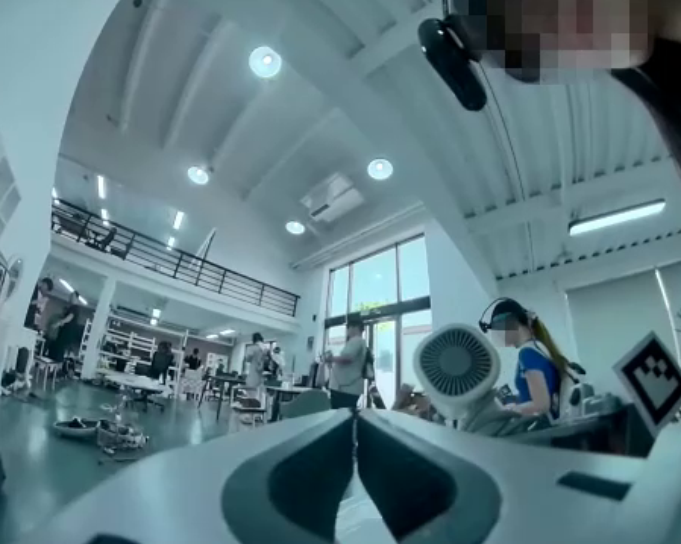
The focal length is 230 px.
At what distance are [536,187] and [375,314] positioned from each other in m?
4.230

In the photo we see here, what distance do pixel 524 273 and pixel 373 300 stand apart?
3.402m

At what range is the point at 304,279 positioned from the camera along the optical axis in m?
7.529

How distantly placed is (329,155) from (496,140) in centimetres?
422.1

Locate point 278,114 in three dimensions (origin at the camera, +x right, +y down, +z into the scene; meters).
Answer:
(-1.331, -3.363, 4.366)

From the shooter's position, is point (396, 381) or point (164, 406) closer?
point (164, 406)

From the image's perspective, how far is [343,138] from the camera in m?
4.659

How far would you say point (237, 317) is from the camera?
5694 millimetres

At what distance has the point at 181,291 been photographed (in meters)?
4.854

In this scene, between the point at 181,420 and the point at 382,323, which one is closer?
the point at 181,420

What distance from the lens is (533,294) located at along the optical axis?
2953mm

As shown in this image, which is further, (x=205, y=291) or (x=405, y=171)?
(x=205, y=291)

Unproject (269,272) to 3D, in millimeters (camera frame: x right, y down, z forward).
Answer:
(-2207, -20, 6965)

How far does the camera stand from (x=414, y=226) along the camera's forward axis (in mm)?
5216

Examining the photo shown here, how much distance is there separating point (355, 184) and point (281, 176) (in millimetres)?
1908

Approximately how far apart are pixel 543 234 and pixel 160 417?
5628mm

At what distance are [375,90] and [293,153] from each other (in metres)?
4.390

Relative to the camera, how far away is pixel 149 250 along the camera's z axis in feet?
16.381

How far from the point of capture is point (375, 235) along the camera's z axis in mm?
5895

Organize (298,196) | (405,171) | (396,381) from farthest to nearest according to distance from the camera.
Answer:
(298,196) > (396,381) > (405,171)

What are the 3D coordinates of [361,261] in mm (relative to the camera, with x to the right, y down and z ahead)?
(597, -307, 6455)

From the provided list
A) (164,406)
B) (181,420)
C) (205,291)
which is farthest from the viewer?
(205,291)

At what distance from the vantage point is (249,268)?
6.538 m
